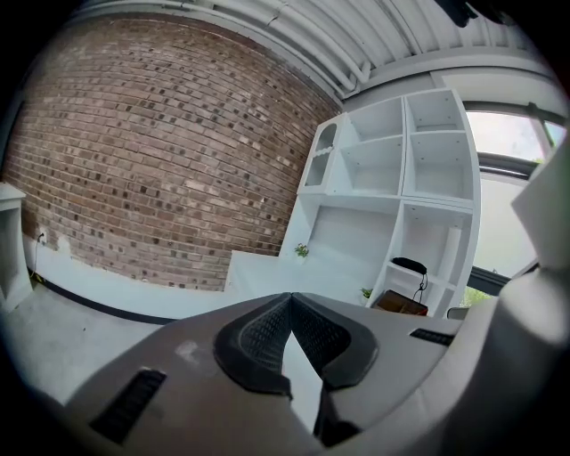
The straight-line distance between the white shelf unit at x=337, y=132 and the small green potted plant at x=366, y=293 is 97.6 cm.
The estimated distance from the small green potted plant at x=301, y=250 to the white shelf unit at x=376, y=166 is 77.5 cm.
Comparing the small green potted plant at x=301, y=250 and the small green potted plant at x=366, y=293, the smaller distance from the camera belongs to the small green potted plant at x=366, y=293.
